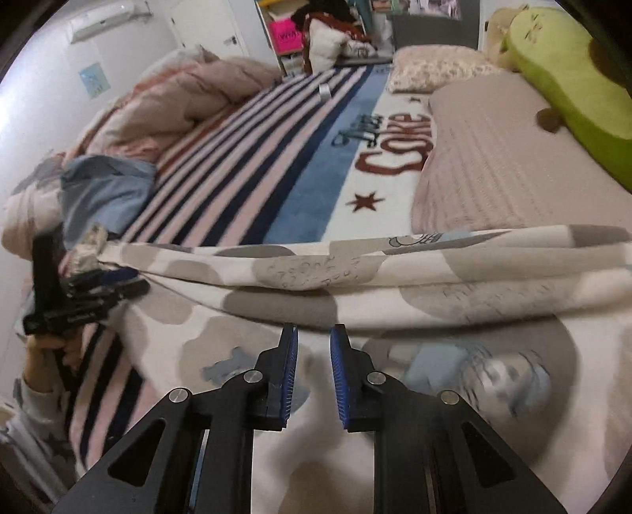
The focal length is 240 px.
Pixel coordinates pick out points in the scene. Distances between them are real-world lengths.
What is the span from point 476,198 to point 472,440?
16.8 centimetres

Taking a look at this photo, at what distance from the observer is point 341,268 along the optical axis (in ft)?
0.518

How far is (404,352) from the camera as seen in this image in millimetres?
120

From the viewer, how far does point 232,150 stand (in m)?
0.459

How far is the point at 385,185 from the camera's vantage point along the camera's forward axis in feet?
0.865

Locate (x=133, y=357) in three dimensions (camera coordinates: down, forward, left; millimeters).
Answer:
(97, 201, 193)

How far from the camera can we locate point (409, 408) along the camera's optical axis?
59 mm

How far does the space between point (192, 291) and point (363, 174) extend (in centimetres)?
24.4

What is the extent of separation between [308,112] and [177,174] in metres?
0.337

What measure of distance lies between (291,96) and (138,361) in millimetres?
780

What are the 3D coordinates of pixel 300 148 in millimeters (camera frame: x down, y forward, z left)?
(-203, 376, 16)

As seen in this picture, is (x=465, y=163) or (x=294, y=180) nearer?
(x=465, y=163)

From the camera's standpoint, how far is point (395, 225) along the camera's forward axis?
0.738 ft

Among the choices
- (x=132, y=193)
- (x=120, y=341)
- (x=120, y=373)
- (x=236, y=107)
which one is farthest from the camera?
(x=236, y=107)

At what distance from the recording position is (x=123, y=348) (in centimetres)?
21.9

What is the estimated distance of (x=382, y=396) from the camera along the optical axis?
6.6cm

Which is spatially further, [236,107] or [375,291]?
[236,107]
